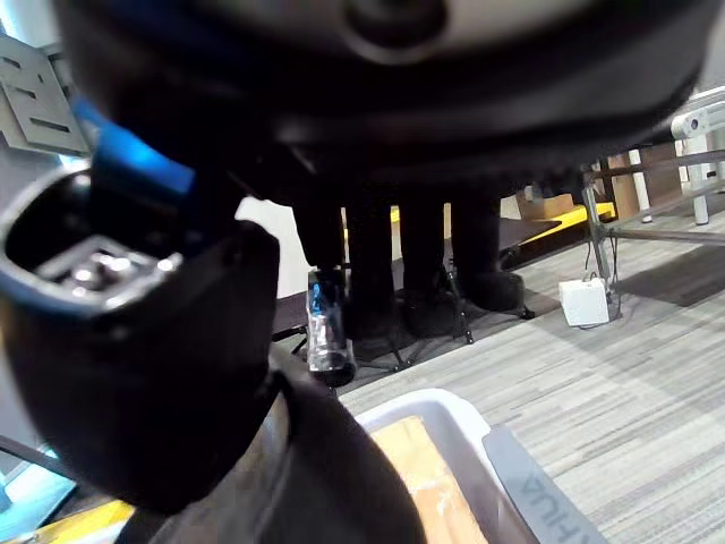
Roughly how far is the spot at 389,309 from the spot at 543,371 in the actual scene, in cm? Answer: 133.9 cm
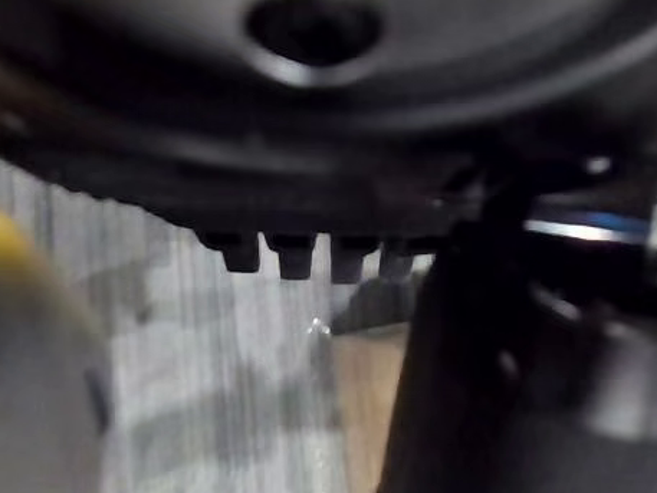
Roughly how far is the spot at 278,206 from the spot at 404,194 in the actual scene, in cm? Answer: 2.1 cm
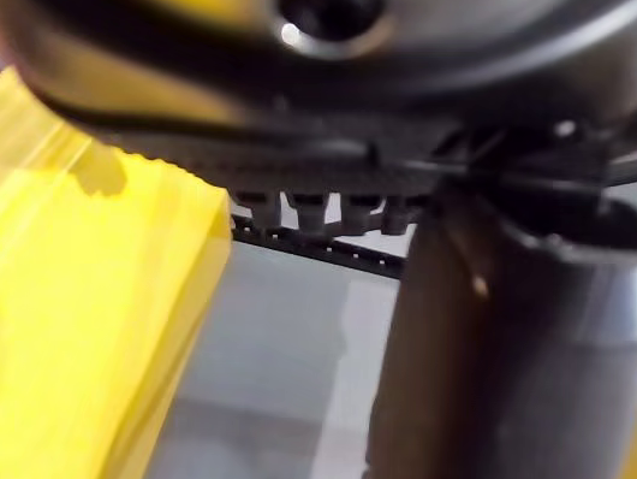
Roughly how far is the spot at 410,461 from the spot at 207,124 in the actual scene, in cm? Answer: 6.4 cm
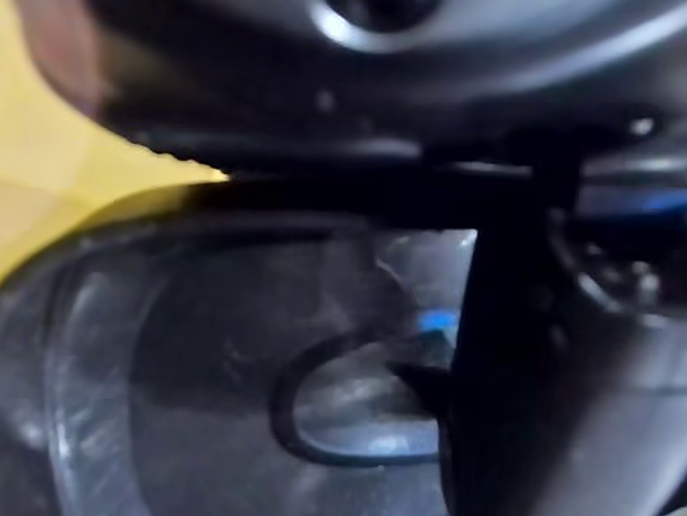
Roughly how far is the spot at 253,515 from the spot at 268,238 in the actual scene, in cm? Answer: 7.7 cm
